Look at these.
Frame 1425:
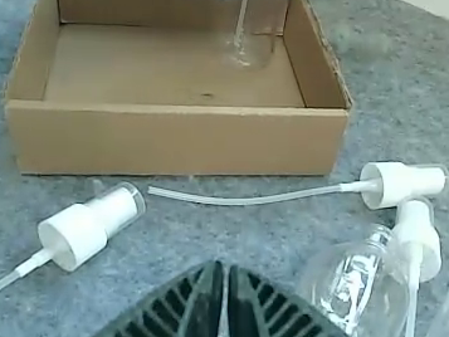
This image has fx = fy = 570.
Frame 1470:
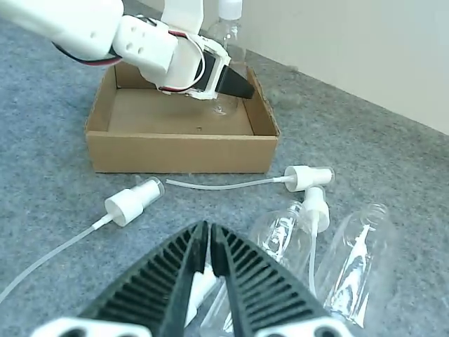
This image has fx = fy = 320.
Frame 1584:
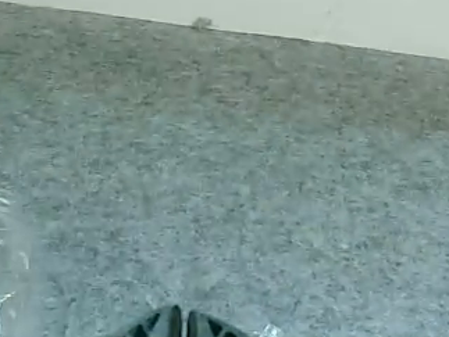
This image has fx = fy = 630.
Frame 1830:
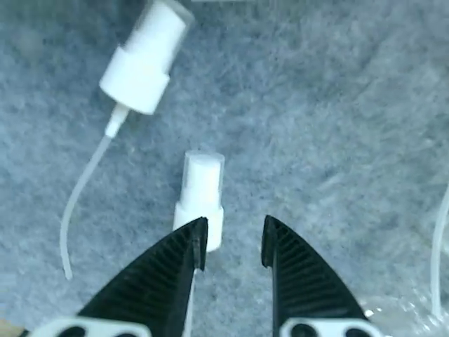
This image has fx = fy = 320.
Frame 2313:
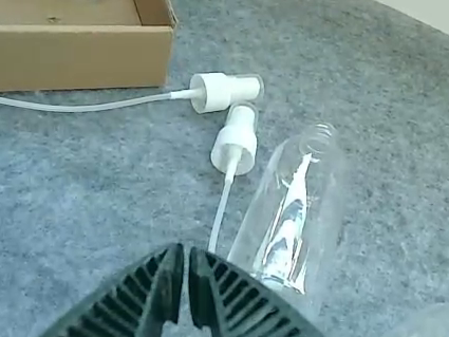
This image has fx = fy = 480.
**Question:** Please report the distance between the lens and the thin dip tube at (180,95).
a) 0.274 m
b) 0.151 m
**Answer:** a) 0.274 m

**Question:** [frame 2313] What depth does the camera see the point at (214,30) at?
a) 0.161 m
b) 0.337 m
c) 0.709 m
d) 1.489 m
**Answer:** b) 0.337 m

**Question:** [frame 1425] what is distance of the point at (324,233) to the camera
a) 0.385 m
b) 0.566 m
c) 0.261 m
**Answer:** c) 0.261 m

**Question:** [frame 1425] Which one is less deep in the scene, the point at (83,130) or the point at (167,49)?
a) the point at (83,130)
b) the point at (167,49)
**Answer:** a) the point at (83,130)

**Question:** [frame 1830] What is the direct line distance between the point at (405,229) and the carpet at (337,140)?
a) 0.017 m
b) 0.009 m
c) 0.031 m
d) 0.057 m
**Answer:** d) 0.057 m

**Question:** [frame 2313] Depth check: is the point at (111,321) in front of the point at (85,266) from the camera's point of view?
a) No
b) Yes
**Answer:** b) Yes

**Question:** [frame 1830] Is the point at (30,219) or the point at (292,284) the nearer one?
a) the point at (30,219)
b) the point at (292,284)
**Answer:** b) the point at (292,284)

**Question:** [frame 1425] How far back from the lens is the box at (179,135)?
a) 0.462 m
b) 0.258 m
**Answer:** b) 0.258 m

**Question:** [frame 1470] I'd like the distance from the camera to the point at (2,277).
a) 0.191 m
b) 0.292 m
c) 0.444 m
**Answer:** a) 0.191 m

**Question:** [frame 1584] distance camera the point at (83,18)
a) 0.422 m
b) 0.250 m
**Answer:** a) 0.422 m

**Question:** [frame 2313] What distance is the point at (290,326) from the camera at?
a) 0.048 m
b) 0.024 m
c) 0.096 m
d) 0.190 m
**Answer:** c) 0.096 m

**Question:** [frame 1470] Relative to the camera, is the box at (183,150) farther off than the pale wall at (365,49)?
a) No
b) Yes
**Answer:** a) No

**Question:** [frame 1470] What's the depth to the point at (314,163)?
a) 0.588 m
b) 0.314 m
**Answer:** b) 0.314 m

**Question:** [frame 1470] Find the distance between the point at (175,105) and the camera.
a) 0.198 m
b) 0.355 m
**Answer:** b) 0.355 m

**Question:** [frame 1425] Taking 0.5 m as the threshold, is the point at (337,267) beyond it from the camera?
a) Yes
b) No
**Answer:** b) No

